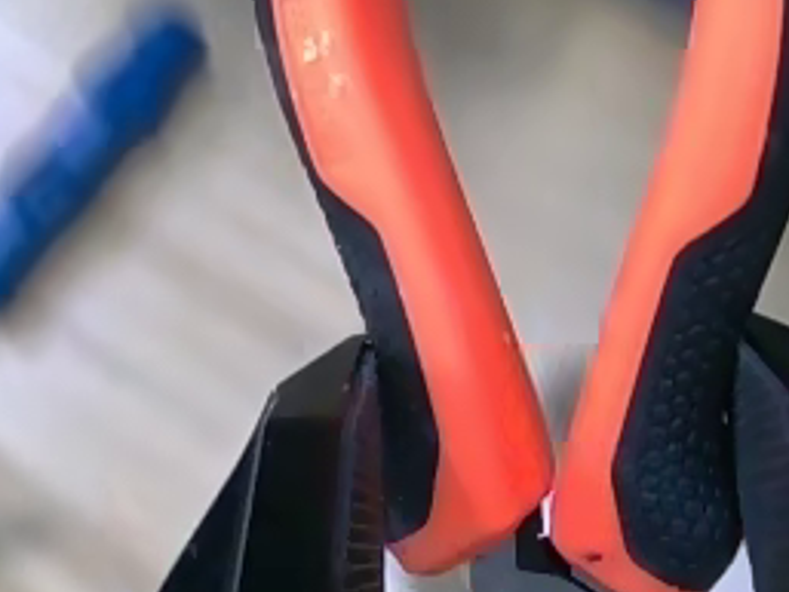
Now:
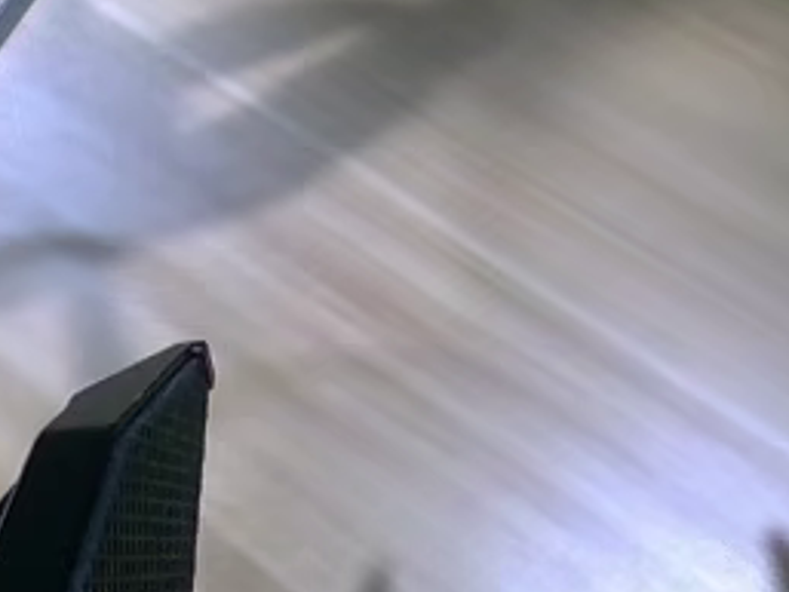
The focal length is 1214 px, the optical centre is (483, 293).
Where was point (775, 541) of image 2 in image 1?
hidden
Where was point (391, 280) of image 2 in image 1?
[301, 316]
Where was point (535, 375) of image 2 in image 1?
hidden
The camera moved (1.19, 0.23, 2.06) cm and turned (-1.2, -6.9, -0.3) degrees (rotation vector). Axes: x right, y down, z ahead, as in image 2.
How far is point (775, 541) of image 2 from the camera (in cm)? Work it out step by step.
Same point in image 1: hidden, so can't triangulate
Depth by eye ≈ 24.1 cm
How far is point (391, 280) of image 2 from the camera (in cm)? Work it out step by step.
Same point in image 1: (301, 316)
Lens distortion: small
Corrected for the turn = (301, 316) rotated by (1.2, 6.9, 0.3) degrees = (449, 290)
Shift in x = 449 − 391 = 58 px
Pixels from centre = 449 − 483 = -34 px
Depth = (focal length × move right − pixels from centre × move ahead) / shift = (1214 × 1.19 − (-34) × 2.06) / 58 = (1444.66 − (-70.04)) / 58 = 1514.7 / 58 = 26.1 cm
